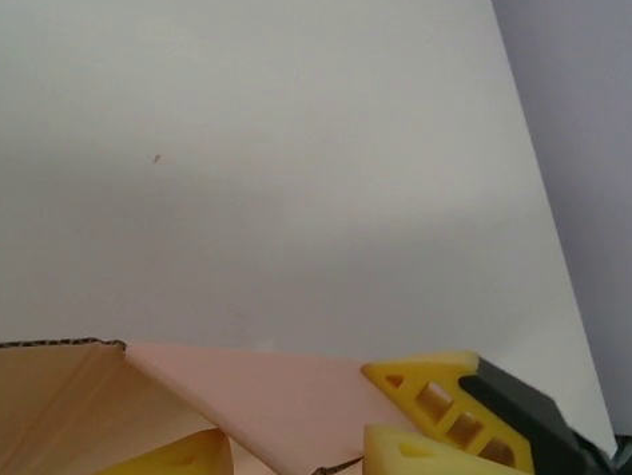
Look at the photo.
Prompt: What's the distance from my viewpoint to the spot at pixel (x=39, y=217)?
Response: about 201 mm

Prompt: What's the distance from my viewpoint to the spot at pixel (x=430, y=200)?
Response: about 447 mm

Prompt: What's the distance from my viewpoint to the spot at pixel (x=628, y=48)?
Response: about 628 mm

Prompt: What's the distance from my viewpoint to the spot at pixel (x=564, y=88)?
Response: about 675 mm

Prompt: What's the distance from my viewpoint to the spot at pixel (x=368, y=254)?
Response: about 361 mm

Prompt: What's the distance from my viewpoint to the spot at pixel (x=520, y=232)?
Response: about 582 mm

